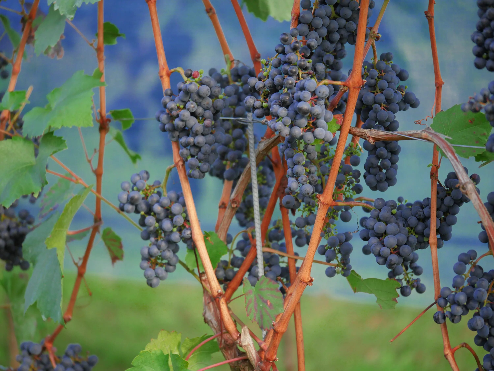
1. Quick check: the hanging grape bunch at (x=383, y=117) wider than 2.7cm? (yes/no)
Yes
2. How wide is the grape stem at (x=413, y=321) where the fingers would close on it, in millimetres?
Just about 3mm.
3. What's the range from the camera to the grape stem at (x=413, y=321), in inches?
It's about 22.7in away.
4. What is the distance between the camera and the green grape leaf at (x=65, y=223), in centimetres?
Looks like 75.3cm.
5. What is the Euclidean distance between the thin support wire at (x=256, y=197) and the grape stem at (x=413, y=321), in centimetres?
Around 21.4cm.
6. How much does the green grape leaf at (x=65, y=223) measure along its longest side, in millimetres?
Approximately 102mm.
